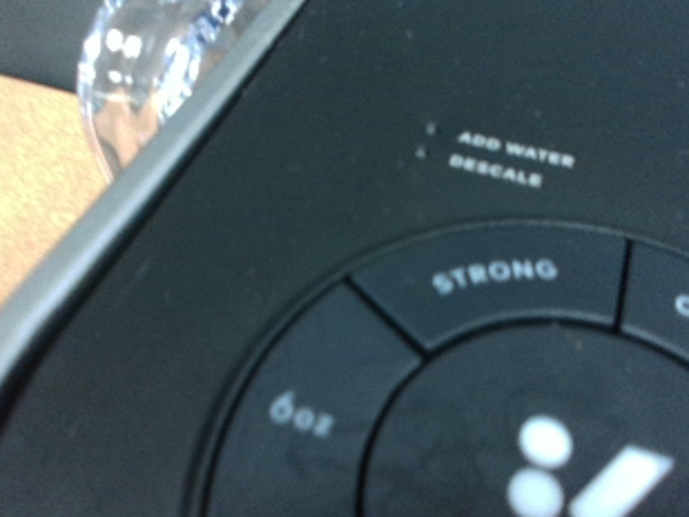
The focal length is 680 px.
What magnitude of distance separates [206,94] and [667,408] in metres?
0.070

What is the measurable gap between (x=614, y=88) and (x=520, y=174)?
0.024 meters

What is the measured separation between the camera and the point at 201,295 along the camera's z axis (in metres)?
0.075

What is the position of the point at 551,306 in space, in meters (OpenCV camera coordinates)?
(0.022, 0.005, 0.074)

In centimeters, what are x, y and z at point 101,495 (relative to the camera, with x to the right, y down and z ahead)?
(-2.2, 2.1, 6.2)

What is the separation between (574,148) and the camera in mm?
90

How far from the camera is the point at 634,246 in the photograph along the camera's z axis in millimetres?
79

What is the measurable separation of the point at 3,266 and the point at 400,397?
454mm

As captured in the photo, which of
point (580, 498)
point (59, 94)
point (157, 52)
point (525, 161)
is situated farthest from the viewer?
point (59, 94)

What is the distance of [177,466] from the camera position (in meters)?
0.063

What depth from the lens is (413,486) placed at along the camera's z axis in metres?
0.062

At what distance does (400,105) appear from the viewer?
0.096 meters

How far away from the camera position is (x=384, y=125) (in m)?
0.093

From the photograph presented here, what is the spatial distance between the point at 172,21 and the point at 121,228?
0.098 metres

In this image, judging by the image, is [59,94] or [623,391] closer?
[623,391]

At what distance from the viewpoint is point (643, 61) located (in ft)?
0.334

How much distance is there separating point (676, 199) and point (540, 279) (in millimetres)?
23

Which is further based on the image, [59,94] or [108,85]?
[59,94]

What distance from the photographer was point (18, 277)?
0.453m

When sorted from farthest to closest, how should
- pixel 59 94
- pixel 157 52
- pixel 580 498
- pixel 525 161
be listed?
pixel 59 94 → pixel 157 52 → pixel 525 161 → pixel 580 498

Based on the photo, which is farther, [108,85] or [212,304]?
[108,85]

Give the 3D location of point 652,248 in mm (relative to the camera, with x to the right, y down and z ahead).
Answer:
(36, -1, 79)

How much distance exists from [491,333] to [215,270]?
3.1 cm
